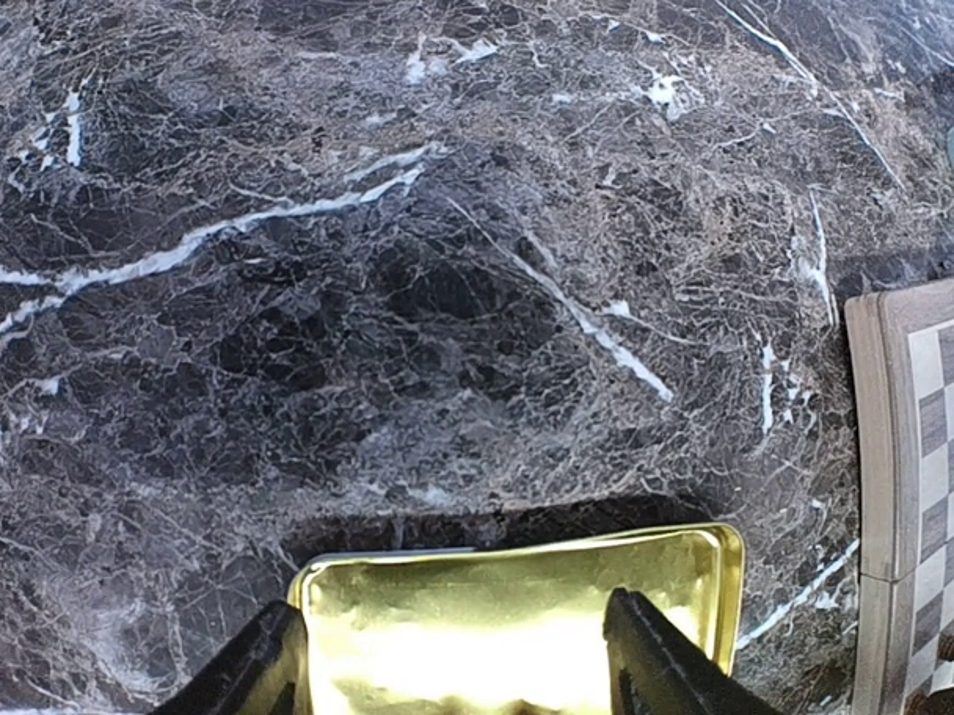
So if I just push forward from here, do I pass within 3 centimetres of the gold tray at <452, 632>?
no
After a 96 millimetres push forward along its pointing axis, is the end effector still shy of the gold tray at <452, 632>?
no
